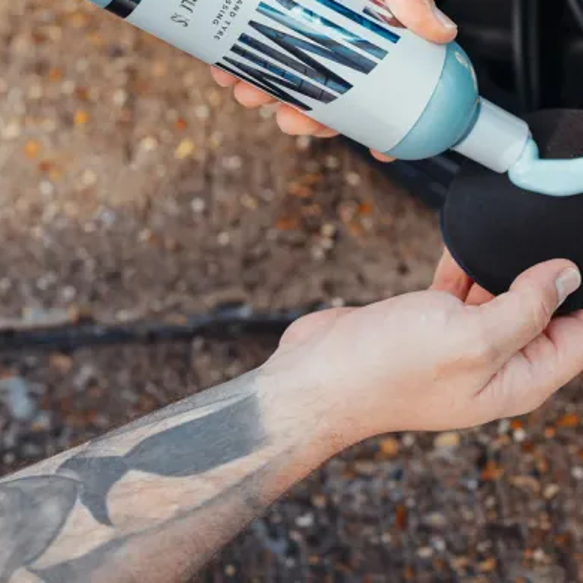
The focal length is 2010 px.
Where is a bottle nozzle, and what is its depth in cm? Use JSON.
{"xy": [494, 138], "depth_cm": 98.3}
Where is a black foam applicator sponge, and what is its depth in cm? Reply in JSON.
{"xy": [559, 223], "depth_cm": 98.4}
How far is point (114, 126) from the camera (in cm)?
141.2
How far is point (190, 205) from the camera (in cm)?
136.5
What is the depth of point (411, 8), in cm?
94.4
